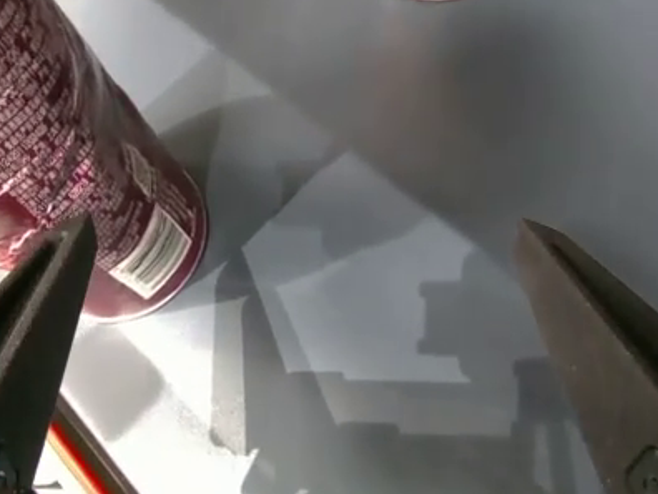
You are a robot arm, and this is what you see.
[INFO] 3D dist pixel (228, 283) to pixel (404, 414): 7.8 cm.
[INFO] sensor-to-pixel (228, 283) distance: 20.4 cm.
[INFO] closest to lens, pixel (404, 414) or pixel (130, 200): Pixel (130, 200).
[INFO] pixel (482, 135) camera distance: 22.5 cm.
[INFO] real distance pixel (657, 207) to pixel (171, 261): 17.7 cm.
[INFO] depth reading for pixel (171, 261): 18.7 cm.
[INFO] camera range to pixel (600, 157): 22.0 cm.
